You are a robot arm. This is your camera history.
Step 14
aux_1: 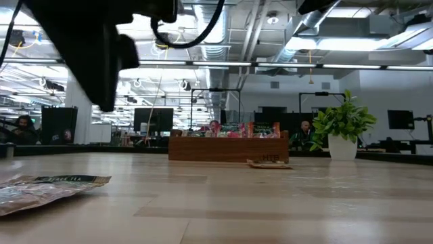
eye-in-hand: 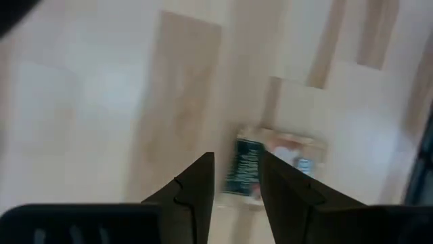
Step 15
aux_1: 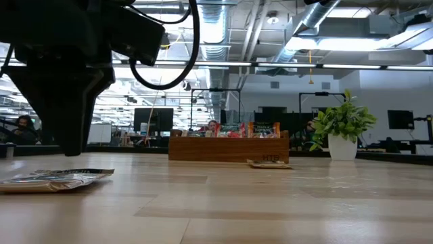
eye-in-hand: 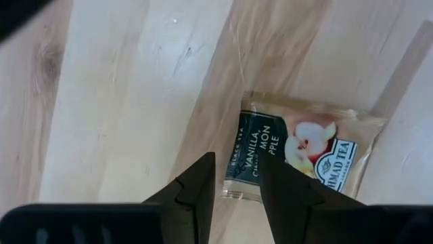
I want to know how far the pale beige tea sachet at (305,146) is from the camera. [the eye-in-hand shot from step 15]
4.9 inches
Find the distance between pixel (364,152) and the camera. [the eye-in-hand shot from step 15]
4.8 inches
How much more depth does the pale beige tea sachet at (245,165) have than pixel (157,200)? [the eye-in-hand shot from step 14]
4.3 inches
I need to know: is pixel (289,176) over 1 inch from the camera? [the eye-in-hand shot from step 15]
yes
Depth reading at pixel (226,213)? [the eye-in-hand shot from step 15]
5.6 inches
